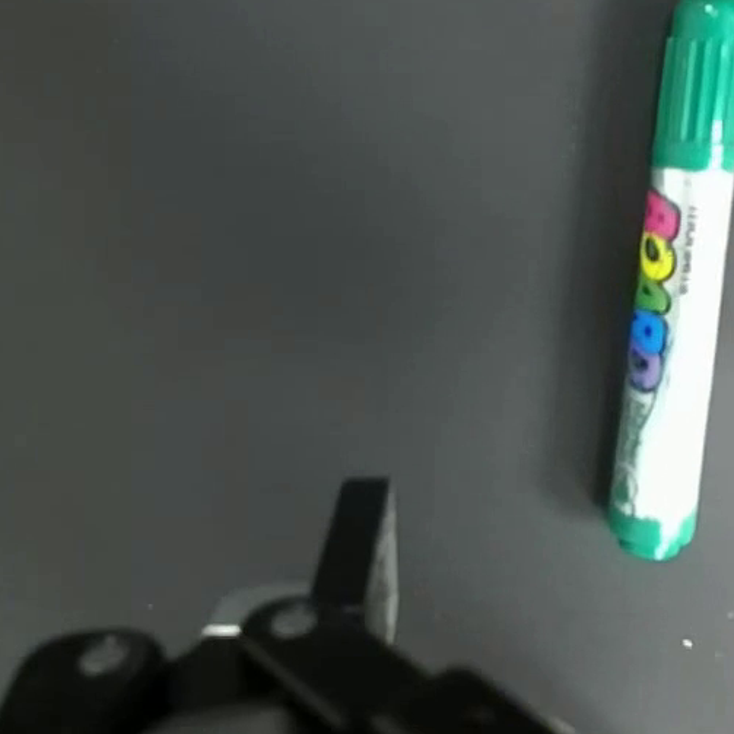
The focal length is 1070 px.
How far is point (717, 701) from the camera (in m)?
0.272
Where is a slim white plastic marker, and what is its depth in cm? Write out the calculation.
Position in the image: (679, 288)
Edge pixels: (638, 271), (723, 282)
Apparent size = √((723 − 638)² + (282 − 271)²) = 86 px
Real size ≈ 1.8 cm
Distance from the camera = focal length × real size ÷ apparent size = 1070 × 1.8 ÷ 86 = 22.4 cm
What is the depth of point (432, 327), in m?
0.242
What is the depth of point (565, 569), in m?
0.261
